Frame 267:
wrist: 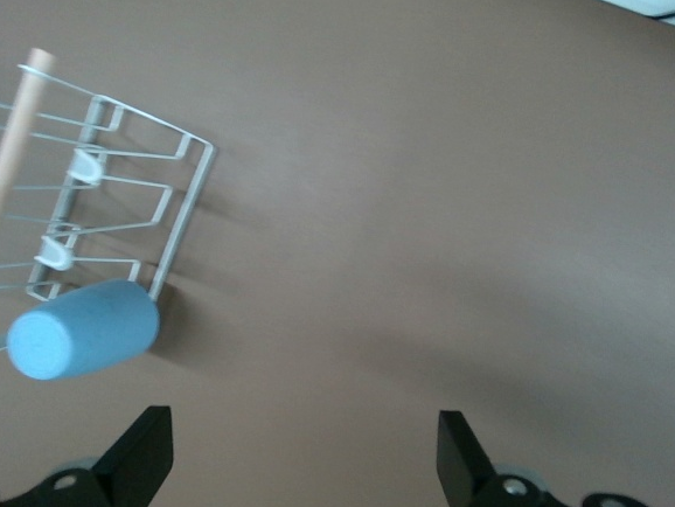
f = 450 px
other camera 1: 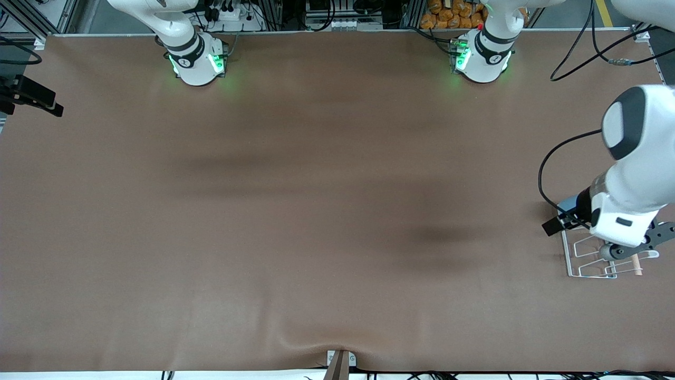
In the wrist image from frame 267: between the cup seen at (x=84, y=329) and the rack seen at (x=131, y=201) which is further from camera The rack.
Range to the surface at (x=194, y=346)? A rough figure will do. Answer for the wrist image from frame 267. 0.48 metres.
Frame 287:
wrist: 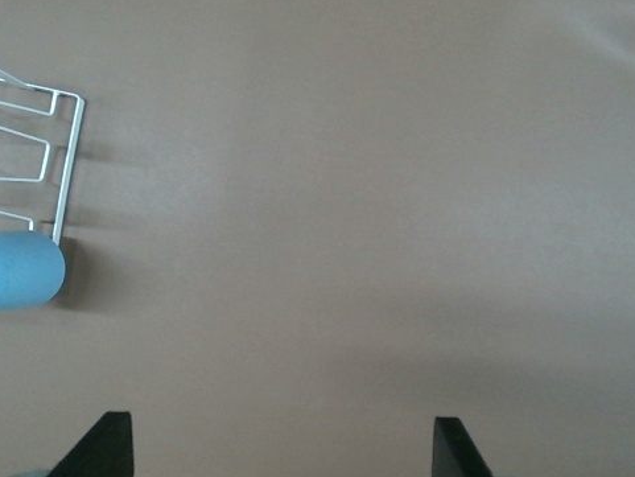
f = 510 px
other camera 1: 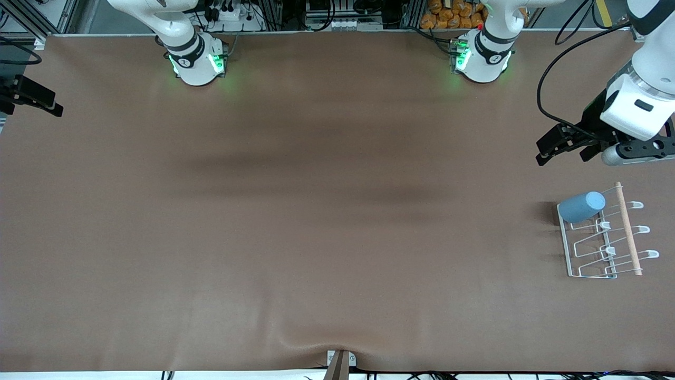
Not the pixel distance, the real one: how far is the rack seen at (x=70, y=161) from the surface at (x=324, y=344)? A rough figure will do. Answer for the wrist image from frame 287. 0.35 metres.
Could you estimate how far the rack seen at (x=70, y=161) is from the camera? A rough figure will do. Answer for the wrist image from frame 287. 0.56 metres.
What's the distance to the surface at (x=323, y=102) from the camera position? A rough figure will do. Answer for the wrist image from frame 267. 0.45 metres.
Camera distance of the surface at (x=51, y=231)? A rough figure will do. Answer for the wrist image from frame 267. 0.48 metres.
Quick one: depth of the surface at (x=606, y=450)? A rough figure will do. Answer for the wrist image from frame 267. 0.45 metres.
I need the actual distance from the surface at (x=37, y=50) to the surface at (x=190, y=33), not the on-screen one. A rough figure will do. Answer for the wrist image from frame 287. 0.17 metres.
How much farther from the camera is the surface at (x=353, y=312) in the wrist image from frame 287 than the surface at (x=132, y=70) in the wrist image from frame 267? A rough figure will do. 0.12 metres.
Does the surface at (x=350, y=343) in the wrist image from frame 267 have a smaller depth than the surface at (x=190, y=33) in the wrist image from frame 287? Yes.
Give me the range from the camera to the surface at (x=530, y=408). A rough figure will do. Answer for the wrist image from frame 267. 0.45 metres.
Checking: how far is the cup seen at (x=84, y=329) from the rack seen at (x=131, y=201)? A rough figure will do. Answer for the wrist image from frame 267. 0.18 metres.
